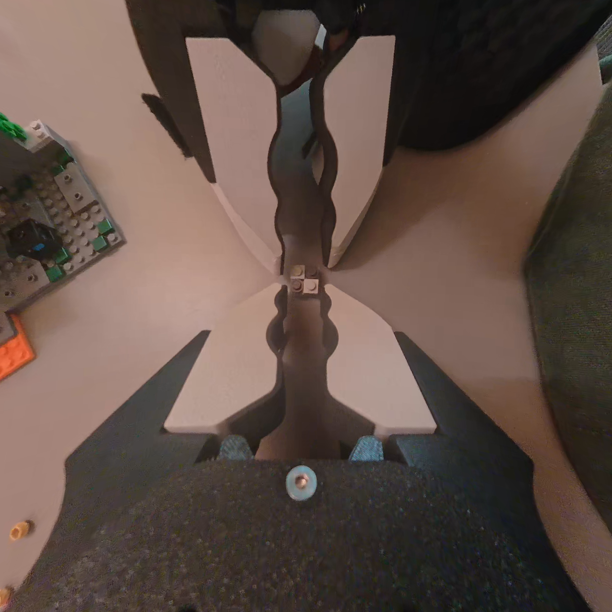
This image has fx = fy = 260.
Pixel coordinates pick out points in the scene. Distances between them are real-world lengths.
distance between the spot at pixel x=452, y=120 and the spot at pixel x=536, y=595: 19.0 centimetres
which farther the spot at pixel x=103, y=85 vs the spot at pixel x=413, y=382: The spot at pixel x=103, y=85
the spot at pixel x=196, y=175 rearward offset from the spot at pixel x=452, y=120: 2.5 centimetres
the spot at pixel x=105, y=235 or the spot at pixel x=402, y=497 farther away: The spot at pixel x=105, y=235
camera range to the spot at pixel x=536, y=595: 3.8 centimetres
